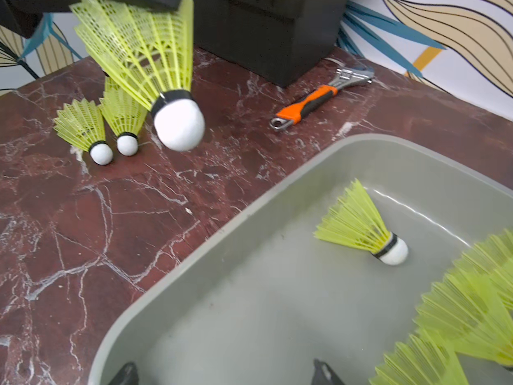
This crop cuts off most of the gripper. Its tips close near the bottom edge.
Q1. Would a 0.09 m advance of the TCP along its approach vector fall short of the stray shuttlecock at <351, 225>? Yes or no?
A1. yes

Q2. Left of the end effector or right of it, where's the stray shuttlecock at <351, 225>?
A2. right

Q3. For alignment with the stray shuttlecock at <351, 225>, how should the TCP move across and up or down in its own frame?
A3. right 0.114 m; down 0.029 m

